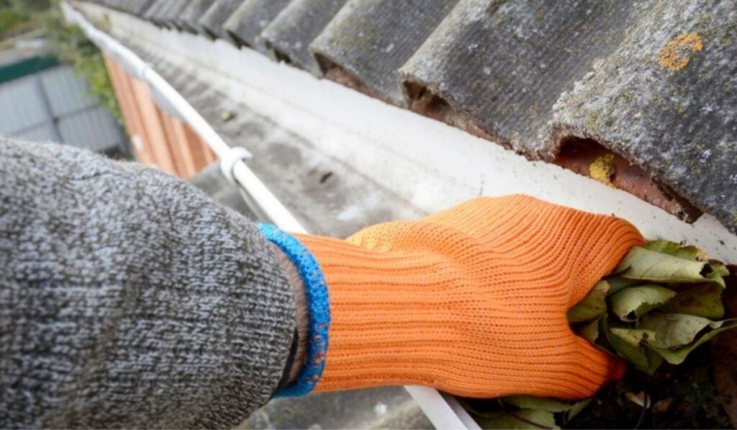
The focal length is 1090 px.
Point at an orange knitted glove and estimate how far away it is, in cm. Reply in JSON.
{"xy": [470, 299], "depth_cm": 59.5}
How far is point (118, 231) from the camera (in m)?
0.471
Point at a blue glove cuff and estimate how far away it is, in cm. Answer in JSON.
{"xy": [313, 310], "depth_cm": 54.0}
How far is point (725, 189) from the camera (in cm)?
49.4
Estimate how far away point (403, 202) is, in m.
0.870
